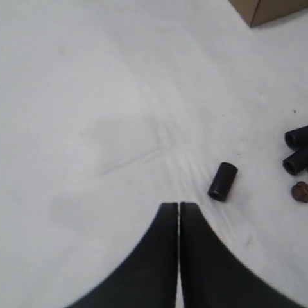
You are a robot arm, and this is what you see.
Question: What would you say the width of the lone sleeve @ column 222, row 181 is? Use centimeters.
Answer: About 1.7 centimeters.

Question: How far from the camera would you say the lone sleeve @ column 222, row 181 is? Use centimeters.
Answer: About 28.4 centimeters from the camera.

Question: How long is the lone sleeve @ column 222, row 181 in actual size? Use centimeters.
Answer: 3.6 centimeters or so.

